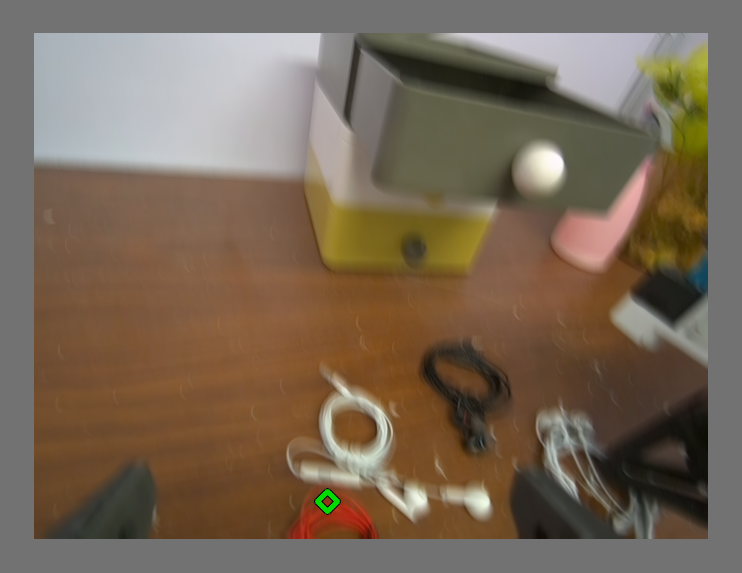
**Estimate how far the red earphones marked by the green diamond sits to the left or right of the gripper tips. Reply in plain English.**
To line the gripper up with the red earphones marked by the green diamond, it needs to move 8mm left.

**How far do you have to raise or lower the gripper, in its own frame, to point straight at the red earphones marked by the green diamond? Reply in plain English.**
From the hand camera's perspective, the red earphones marked by the green diamond is offset from the gripper centerline by 113mm down.

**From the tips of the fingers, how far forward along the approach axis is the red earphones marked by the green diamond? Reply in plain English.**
The remaining forward travel before the fingers are even with the red earphones marked by the green diamond is 63mm.

